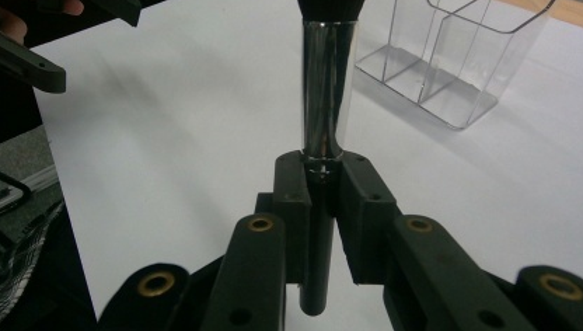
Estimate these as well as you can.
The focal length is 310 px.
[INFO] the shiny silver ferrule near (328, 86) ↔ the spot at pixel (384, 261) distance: 5 cm
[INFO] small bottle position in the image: small bottle not visible
